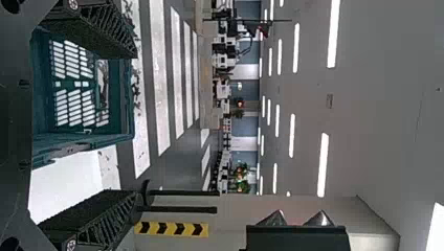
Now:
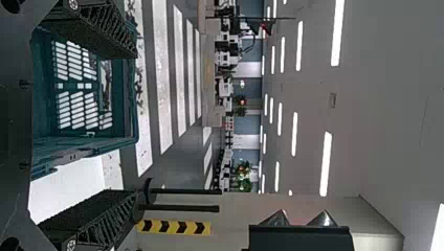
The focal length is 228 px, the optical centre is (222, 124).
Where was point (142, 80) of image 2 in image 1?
[140, 81]
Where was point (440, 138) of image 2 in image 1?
[434, 138]
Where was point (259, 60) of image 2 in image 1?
[256, 62]
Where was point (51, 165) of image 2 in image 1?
[49, 157]
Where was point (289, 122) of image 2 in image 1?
[287, 124]
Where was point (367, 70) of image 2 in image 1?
[362, 71]
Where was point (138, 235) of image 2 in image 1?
[136, 237]
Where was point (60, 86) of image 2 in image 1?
[57, 84]
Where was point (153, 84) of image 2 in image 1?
[150, 84]
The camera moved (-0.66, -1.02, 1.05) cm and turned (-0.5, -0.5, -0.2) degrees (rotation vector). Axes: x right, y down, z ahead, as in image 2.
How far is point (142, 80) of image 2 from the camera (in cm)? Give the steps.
Match in image 1: (140, 81)
Lens distortion: small
Corrected for the turn = (140, 81) rotated by (0.5, 0.5, 0.2) degrees = (142, 79)
Disparity in y = 79 − 80 = -1 px, too small to triangulate
Depth by eye ≈ 255.4 cm
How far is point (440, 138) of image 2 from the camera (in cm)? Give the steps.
Match in image 1: (434, 138)
Lens distortion: small
Corrected for the turn = (434, 138) rotated by (0.5, 0.5, 0.2) degrees = (438, 137)
Disparity in x = 438 − 440 = -2 px, too small to triangulate
Depth by eye ≈ 181.6 cm
